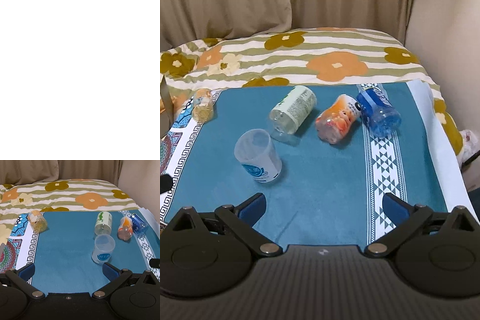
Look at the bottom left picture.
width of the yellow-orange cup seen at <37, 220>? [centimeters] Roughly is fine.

5 cm or so.

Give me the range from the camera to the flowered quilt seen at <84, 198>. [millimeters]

Around 898 mm.

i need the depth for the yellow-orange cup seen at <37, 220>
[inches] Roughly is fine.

The camera is 14 in from the yellow-orange cup seen at <37, 220>.

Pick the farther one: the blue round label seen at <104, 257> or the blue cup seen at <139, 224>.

The blue cup sits farther back.

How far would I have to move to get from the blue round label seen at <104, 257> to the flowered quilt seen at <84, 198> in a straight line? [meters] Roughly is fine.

My estimate is 0.76 m.

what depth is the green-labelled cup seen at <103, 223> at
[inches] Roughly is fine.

It's about 13 in away.

